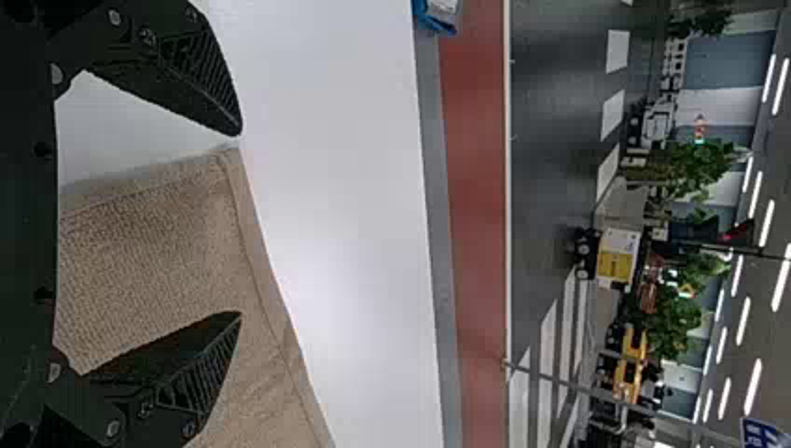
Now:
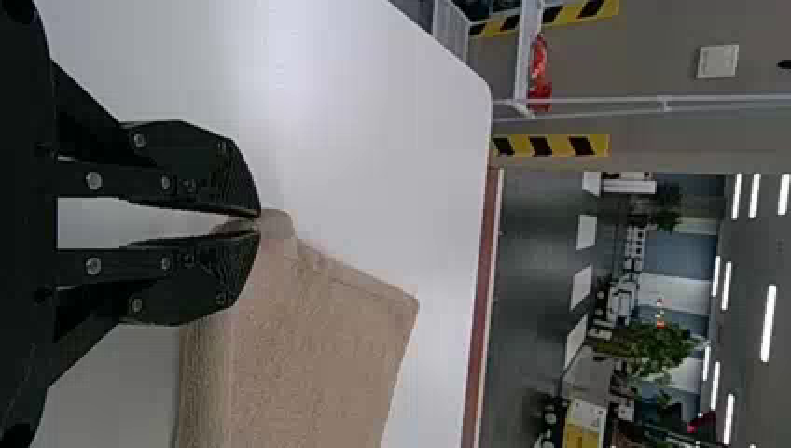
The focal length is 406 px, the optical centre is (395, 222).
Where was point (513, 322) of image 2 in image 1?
[538, 161]
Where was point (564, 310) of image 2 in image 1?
[594, 144]
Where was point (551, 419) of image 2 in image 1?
[584, 250]
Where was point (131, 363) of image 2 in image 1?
out of view
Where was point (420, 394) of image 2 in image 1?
[327, 222]
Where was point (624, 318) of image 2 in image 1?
[659, 141]
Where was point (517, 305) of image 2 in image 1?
[540, 142]
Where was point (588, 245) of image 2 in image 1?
[619, 66]
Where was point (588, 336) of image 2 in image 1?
[621, 167]
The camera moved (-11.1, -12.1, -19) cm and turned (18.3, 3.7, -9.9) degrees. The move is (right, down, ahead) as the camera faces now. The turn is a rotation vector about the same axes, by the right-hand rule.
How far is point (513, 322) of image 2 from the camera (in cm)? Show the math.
Match in image 1: (538, 161)
Lens distortion: small
With the camera's turn undone = (538, 161) rotated by (-18.3, -3.7, 9.9) degrees = (508, 314)
Shift in y = 314 − 322 = -8 px, too small to triangulate
Depth by eye ≈ 381.1 cm
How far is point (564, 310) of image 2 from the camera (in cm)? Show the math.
Match in image 1: (594, 144)
Lens distortion: small
With the camera's turn undone = (594, 144) rotated by (-18.3, -3.7, 9.9) degrees = (562, 307)
Shift in y = 307 − 310 = -3 px, too small to triangulate
Depth by eye ≈ 579.0 cm
